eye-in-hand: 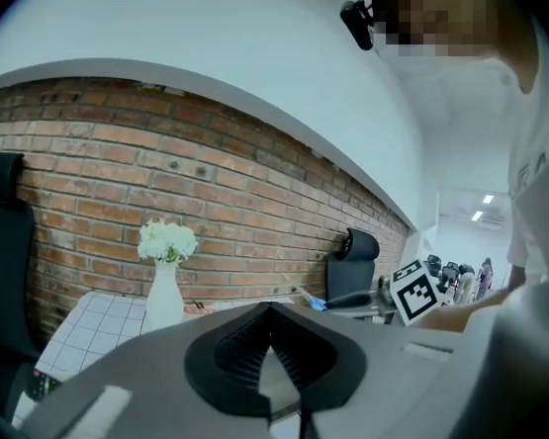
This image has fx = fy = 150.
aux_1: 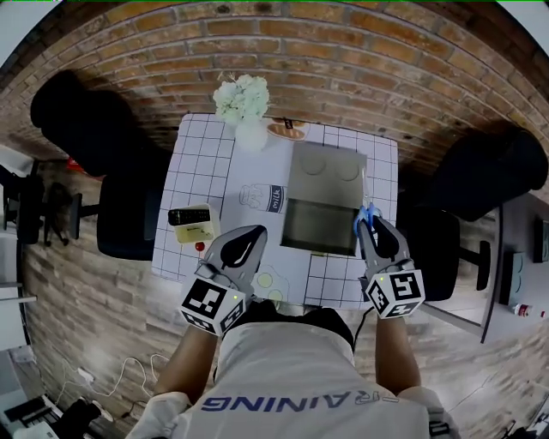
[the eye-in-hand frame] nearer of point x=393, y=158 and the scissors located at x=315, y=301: the scissors located at x=315, y=301
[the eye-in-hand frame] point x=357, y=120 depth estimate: 59.0 centimeters
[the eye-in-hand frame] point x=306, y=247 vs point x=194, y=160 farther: point x=306, y=247
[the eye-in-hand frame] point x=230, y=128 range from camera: 45.4 centimeters
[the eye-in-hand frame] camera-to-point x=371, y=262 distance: 84.3 centimeters
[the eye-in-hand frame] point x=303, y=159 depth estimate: 62.5 centimeters
